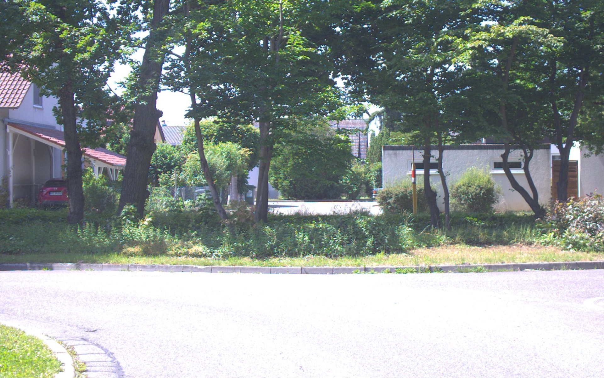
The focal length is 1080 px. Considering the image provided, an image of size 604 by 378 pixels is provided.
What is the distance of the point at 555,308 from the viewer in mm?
12022

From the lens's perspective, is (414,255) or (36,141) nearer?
(414,255)

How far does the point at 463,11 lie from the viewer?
70.9ft

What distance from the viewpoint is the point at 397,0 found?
25020mm

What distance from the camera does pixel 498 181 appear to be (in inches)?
1405

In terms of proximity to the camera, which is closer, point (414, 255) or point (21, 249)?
point (414, 255)

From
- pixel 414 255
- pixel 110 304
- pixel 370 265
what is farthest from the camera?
pixel 414 255

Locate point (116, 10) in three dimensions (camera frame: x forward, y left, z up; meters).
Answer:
(29.30, 4.98, 4.70)

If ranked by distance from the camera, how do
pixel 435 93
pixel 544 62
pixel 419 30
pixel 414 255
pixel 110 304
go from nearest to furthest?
1. pixel 110 304
2. pixel 414 255
3. pixel 435 93
4. pixel 419 30
5. pixel 544 62

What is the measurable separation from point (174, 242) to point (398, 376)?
40.2ft

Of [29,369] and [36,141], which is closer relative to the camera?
[29,369]

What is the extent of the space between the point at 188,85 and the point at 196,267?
3.24 meters

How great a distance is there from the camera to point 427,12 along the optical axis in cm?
2204

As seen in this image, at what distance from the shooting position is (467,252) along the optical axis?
62.4ft

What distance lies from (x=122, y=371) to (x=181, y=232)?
15662mm

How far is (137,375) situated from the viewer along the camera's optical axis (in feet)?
26.7

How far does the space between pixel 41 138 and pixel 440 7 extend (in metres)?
28.1

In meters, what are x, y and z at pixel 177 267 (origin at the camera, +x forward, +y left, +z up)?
(18.05, 2.05, -1.37)

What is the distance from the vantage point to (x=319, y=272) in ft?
57.1

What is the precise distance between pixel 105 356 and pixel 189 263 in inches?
365

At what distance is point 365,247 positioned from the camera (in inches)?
735

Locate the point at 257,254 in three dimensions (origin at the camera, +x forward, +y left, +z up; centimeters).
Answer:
(1883, 75, -119)

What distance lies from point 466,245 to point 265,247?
3.77m
